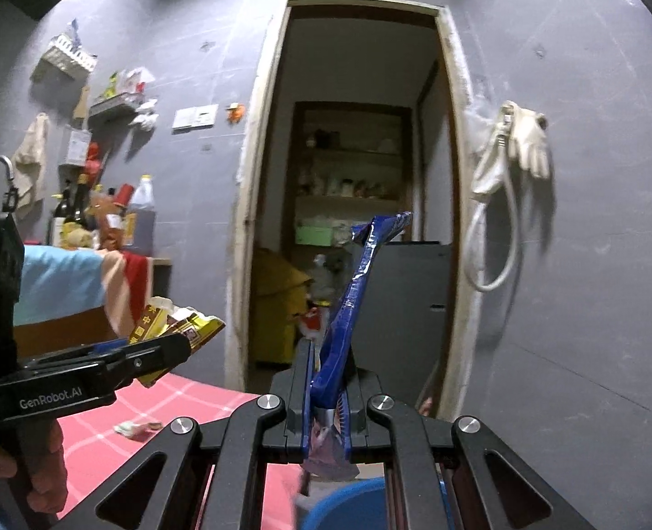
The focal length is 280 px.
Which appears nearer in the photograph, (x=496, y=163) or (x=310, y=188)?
(x=496, y=163)

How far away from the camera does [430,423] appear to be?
7.0 centimetres

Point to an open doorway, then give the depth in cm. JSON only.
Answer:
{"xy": [351, 188], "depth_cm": 208.1}

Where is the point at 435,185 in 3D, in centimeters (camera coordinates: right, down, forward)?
(68.8, -50.7, 162.9)

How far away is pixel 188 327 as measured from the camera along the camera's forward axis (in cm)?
15.7

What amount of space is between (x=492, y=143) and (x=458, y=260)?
1.270 ft

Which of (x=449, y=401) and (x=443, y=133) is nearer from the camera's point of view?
(x=449, y=401)

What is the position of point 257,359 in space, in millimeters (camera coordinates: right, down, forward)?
(-451, 621, 1741)

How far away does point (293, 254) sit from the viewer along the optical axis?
2.003 meters

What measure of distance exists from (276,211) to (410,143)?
3.806ft

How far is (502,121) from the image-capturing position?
611 millimetres

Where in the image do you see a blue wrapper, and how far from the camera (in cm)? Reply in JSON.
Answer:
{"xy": [354, 298], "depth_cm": 10.2}

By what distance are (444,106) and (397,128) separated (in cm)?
73.4

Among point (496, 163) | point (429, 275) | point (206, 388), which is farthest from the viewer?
point (429, 275)

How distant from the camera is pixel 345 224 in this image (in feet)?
6.807

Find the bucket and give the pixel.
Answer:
(346, 517)

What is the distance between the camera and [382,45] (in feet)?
4.418

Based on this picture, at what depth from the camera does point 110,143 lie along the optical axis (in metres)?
0.830

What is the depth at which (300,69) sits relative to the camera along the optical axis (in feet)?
5.611

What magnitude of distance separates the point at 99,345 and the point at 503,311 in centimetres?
93.7
